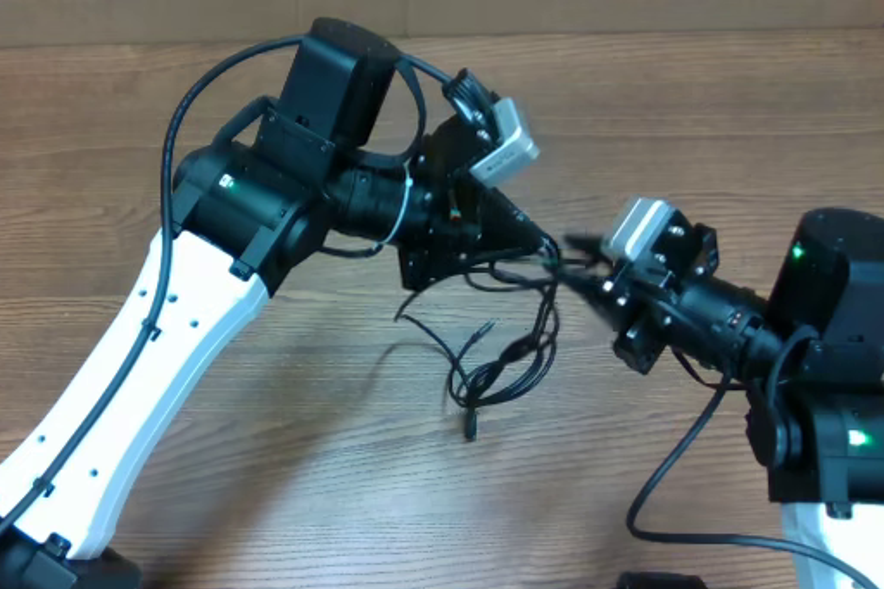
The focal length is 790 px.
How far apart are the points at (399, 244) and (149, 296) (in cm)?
18.8
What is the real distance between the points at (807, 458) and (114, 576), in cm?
38.9
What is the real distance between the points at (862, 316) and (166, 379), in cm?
38.6
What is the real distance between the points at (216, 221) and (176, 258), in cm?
3.0
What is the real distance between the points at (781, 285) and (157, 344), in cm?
37.3
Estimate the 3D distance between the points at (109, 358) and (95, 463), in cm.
5.5
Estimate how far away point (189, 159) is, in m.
0.46
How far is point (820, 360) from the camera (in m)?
0.46
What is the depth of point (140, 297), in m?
0.43
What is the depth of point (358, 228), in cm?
52.6
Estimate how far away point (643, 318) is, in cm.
54.2
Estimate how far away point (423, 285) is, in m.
0.54
